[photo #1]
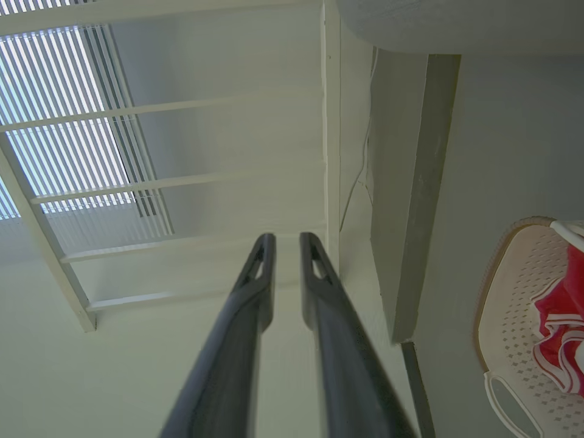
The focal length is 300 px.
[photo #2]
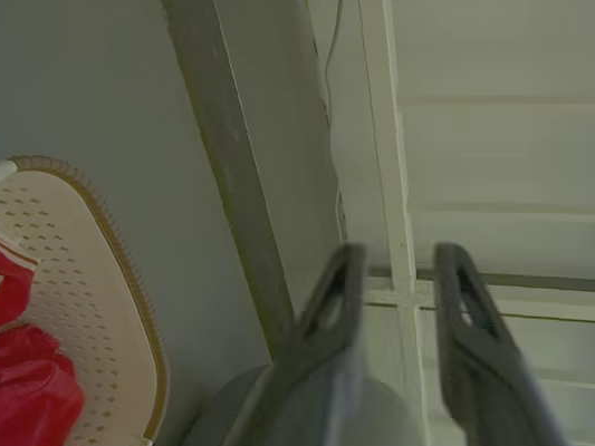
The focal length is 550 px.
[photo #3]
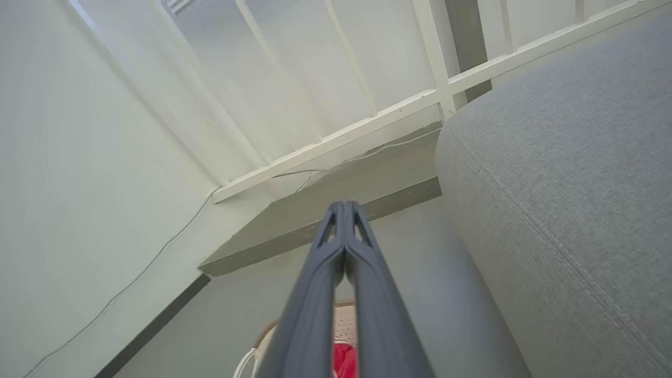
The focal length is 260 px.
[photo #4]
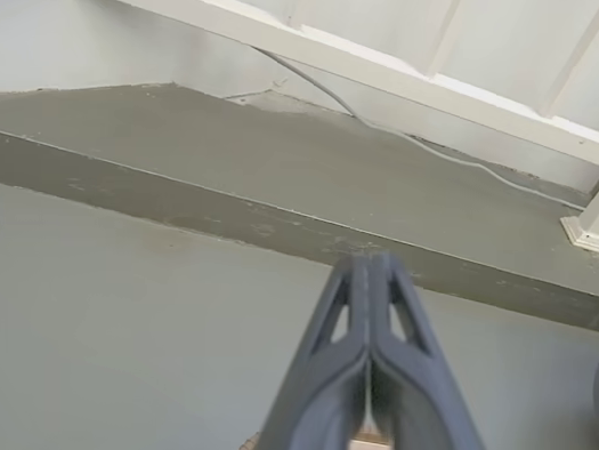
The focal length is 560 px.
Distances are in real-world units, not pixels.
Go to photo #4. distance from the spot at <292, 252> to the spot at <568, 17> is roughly 25.0 in
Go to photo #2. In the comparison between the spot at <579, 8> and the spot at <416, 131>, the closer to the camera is the spot at <579, 8>.
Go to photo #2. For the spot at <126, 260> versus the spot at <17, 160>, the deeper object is the spot at <126, 260>.
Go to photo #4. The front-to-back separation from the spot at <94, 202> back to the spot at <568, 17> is 7.6 in.
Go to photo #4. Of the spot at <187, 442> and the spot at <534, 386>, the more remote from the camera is the spot at <534, 386>.
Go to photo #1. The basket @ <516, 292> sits 17.1 in from the camera.
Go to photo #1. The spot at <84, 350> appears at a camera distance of 37.5 in.
